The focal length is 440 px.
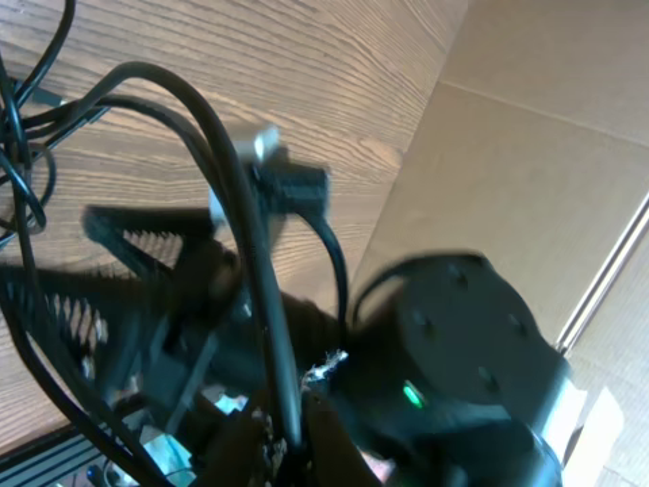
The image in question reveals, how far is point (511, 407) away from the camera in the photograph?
0.148 metres

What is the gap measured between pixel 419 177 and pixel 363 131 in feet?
0.920

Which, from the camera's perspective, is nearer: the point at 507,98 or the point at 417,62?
the point at 417,62

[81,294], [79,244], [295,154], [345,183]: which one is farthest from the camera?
[345,183]

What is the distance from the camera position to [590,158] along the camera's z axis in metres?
0.824

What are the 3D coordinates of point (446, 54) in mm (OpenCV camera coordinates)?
(245, -381, 902)

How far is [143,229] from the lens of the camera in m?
0.240

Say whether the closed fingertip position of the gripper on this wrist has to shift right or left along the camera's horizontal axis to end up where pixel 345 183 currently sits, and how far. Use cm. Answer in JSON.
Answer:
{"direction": "right", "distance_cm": 4.2}

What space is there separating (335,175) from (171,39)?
0.401m

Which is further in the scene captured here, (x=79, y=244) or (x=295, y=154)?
(x=295, y=154)

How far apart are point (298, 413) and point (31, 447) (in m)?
0.475

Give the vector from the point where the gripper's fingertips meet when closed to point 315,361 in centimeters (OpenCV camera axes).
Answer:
(0.3, 2.1, 11.0)

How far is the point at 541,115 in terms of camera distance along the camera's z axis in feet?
2.802

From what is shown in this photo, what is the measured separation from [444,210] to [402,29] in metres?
0.399

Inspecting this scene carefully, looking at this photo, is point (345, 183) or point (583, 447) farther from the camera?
point (583, 447)

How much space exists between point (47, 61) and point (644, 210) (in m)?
0.904

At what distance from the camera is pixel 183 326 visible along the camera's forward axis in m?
0.177

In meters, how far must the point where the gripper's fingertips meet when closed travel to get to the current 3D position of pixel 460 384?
0.075

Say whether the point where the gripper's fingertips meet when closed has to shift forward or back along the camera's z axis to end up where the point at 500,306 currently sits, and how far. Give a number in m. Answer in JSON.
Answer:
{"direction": "forward", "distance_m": 0.072}

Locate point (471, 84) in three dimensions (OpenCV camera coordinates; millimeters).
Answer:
(294, -320, 903)

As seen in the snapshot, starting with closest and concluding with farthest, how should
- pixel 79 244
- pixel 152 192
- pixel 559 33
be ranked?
pixel 79 244 < pixel 152 192 < pixel 559 33

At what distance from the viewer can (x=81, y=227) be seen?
0.356 metres

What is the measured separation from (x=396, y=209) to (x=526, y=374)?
0.861 metres

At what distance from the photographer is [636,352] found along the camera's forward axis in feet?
2.691

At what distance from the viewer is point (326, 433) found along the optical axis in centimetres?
6.8

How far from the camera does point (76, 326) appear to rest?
18.6 cm

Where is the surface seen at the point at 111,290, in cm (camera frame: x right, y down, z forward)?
(-8.5, 1.9, 17.0)
